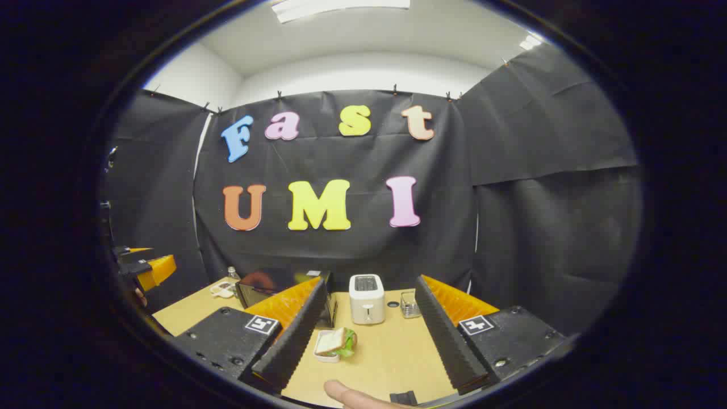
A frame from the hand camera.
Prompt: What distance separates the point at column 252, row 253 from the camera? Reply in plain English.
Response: The point at column 252, row 253 sits about 922 millimetres away.

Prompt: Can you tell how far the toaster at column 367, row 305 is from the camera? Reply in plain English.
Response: About 545 millimetres from the camera.

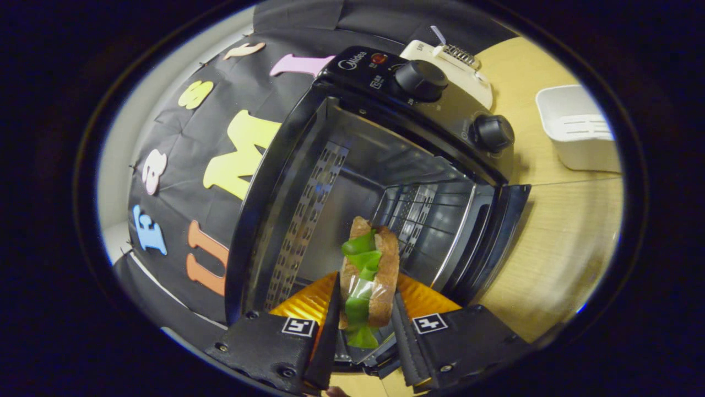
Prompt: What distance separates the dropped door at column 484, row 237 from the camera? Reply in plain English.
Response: The dropped door at column 484, row 237 sits about 121 millimetres away.

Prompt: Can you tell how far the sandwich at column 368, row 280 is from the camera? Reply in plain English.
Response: About 100 millimetres from the camera.

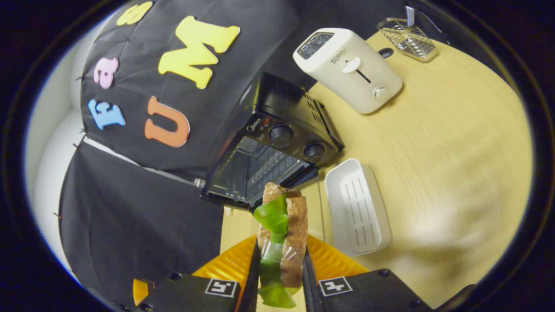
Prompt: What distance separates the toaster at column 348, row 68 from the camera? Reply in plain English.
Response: The toaster at column 348, row 68 sits about 209 millimetres away.

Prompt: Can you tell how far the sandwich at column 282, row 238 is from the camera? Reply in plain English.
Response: About 99 millimetres from the camera.

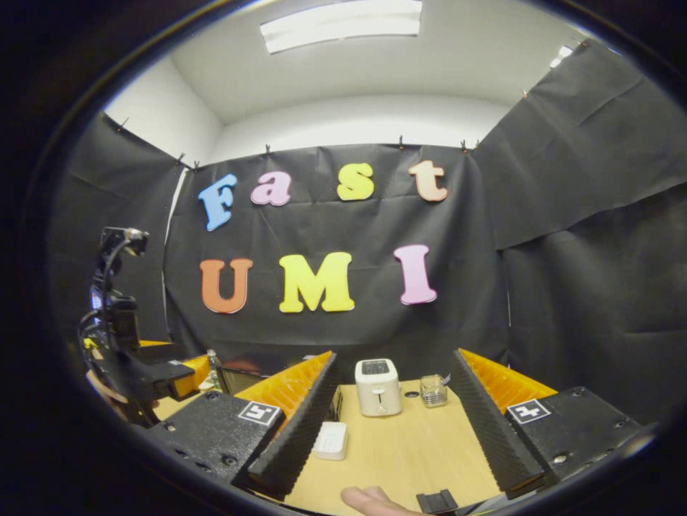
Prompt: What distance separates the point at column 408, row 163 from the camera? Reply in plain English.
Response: The point at column 408, row 163 sits about 1220 millimetres away.

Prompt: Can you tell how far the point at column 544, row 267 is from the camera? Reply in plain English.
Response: About 667 millimetres from the camera.

